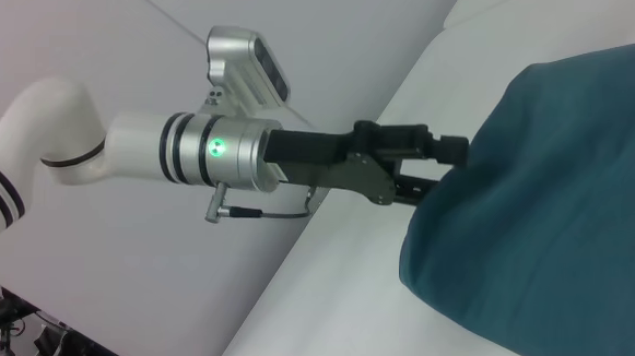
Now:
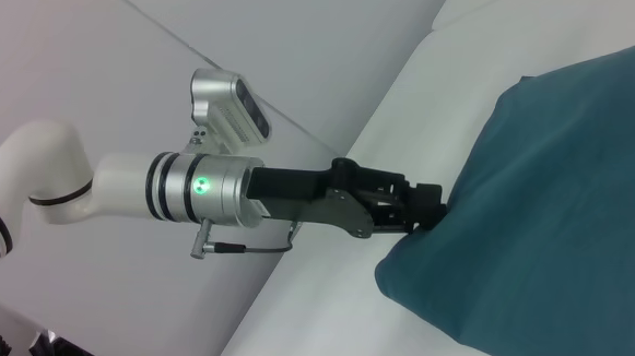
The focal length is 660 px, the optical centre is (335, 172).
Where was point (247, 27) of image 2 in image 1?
[259, 23]
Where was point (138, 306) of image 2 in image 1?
[145, 297]
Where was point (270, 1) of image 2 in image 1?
out of view
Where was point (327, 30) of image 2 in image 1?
[338, 27]
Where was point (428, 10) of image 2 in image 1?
[440, 9]
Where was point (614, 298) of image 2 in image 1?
[623, 291]
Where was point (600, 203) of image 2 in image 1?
[610, 198]
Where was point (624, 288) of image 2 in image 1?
[633, 281]
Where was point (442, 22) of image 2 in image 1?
[453, 21]
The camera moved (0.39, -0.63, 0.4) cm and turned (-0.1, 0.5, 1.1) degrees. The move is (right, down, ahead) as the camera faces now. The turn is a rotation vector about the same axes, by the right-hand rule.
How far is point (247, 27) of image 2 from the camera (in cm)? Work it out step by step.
In image 1: (259, 23)
Lens distortion: small
Without the rotation = (259, 23) rotated by (0.1, -0.5, -1.1) degrees = (250, 23)
Disparity in y = 23 − 27 = -4 px, too small to triangulate
Depth ≈ 91.1 cm
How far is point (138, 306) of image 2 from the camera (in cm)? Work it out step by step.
In image 1: (145, 297)
Lens distortion: small
Without the rotation = (145, 297) rotated by (0.1, -0.5, -1.1) degrees = (141, 300)
Disparity in y = 300 − 306 = -6 px, too small to triangulate
Depth ≈ 84.1 cm
